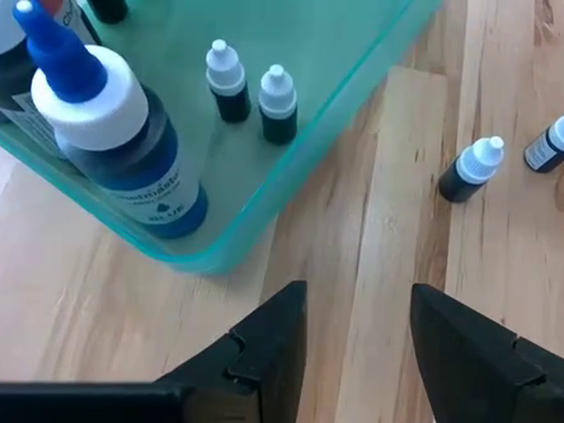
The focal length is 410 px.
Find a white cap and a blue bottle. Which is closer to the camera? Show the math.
White cap: at (277, 94), depth ≈ 19.2 cm
Blue bottle: at (104, 113), depth ≈ 11.7 cm
Depths: 11.7 < 19.2
Closer: blue bottle
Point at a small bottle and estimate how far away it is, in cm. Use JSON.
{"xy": [562, 140], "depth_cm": 20.4}
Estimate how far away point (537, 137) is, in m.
0.222
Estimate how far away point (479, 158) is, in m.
0.184
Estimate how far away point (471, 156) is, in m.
0.189
